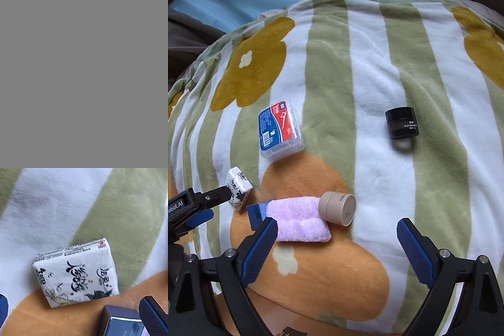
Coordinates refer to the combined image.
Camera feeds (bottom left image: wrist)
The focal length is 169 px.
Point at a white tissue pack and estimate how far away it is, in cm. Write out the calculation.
Pixel: (75, 274)
Edge pixels: (39, 284), (114, 265)
Span in the image = √((114 − 39)² + (284 − 265)²) = 77 px
Actual span ≈ 6.3 cm
Depth = focal length × actual span / span in the image = 169 × 6.3 / 77 = 13.8 cm
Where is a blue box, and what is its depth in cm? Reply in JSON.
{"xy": [121, 333], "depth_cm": 14.2}
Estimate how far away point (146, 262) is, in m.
0.161
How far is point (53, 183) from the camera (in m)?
0.135
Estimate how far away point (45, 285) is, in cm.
13.5
